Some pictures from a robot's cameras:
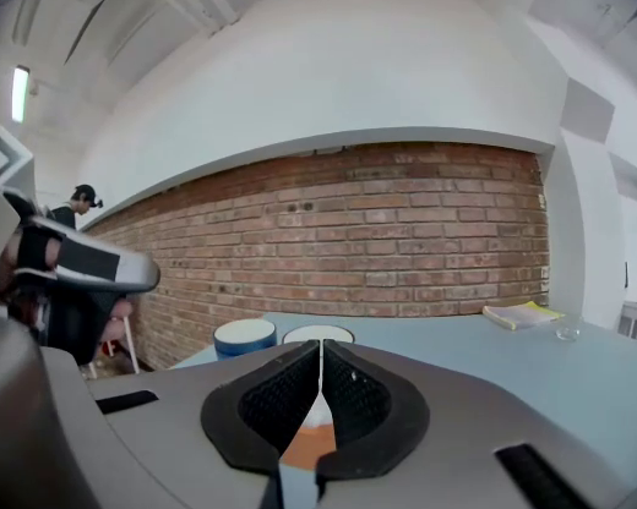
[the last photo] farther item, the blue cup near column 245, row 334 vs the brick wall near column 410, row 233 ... brick wall
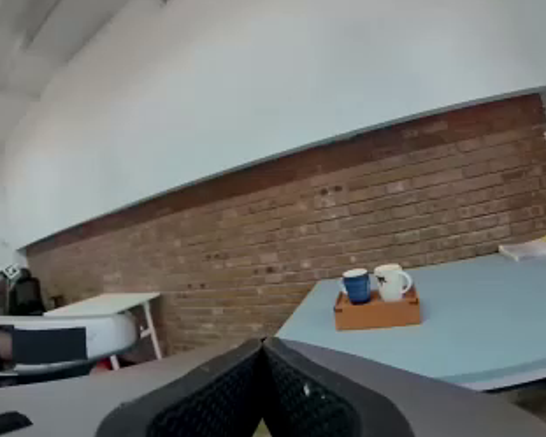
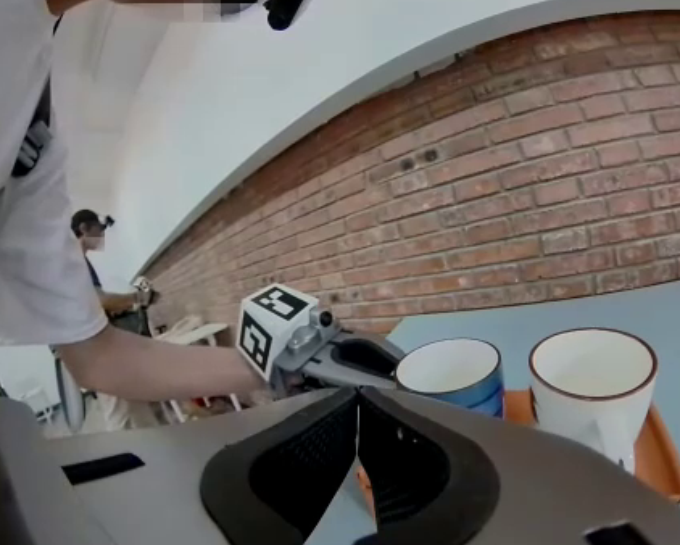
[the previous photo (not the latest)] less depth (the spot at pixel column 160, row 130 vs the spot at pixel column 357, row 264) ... spot at pixel column 357, row 264
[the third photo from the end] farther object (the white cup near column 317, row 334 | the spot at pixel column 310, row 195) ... spot at pixel column 310, row 195
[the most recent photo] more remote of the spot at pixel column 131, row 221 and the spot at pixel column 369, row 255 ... spot at pixel column 131, row 221
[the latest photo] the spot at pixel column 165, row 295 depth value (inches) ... 91
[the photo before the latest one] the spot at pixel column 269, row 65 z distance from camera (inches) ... 47
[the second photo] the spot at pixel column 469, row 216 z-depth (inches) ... 40
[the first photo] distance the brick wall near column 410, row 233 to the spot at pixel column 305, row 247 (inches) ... 16
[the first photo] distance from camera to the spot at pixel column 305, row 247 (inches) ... 29
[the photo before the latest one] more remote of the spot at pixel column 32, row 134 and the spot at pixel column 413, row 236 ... spot at pixel column 32, row 134
